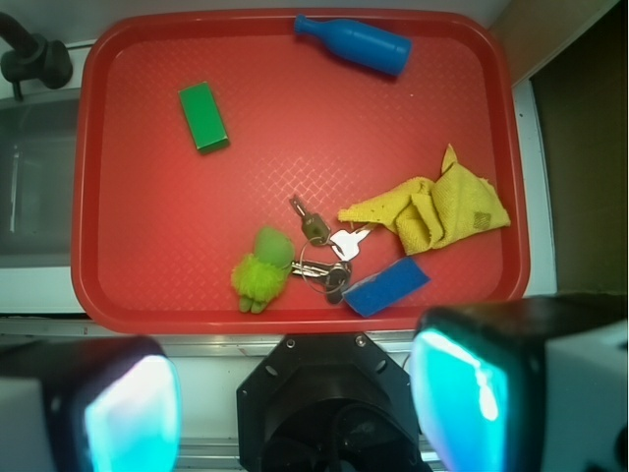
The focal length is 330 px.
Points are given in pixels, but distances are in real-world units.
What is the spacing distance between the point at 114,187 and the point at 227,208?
114 millimetres

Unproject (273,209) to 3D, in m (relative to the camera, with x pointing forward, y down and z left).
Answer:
(0.308, -0.029, 0.024)

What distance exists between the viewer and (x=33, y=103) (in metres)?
0.325

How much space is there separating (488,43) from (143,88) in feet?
1.154

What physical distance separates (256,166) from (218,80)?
9.7 centimetres

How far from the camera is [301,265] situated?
300mm

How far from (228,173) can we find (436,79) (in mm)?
231

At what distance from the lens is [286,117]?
1.034ft

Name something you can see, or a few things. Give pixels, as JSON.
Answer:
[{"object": "tray", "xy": [99, 296]}]

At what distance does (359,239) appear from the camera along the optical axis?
30.3 centimetres

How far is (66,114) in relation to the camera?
1.062 feet

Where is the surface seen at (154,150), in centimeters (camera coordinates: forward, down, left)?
(31.1, -8.8, 14.0)

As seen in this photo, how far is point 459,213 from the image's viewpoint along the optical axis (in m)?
0.287

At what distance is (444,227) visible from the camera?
0.288 m

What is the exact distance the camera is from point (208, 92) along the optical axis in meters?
0.308
